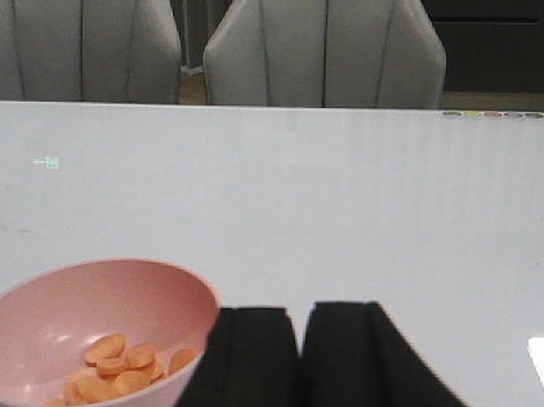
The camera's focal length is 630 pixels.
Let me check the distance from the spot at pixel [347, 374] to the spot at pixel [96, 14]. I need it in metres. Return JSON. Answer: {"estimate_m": 1.309}
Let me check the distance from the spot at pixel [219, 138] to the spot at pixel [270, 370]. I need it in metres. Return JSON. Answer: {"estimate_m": 0.712}
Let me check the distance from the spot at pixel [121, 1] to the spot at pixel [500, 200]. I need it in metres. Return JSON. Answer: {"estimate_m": 0.921}
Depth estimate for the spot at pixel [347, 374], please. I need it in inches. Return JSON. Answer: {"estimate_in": 3.9}
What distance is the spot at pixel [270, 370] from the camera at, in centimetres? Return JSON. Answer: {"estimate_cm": 9.6}
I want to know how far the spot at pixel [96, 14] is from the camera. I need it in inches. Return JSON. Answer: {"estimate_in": 50.7}
